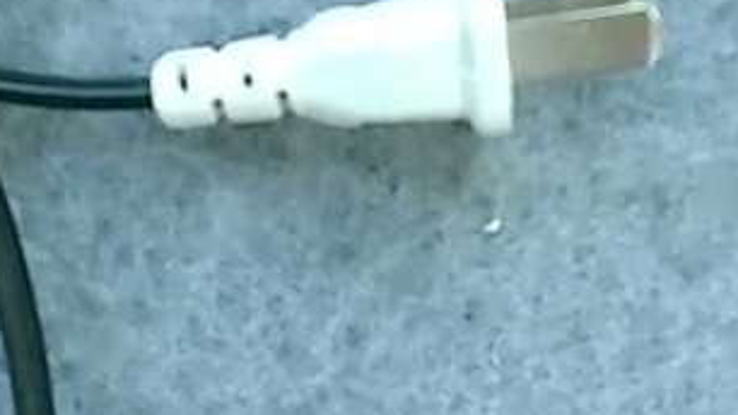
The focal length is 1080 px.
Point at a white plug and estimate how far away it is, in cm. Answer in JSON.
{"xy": [437, 54], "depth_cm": 11.5}
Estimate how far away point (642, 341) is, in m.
0.140
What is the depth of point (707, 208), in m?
0.137
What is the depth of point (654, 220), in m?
0.138
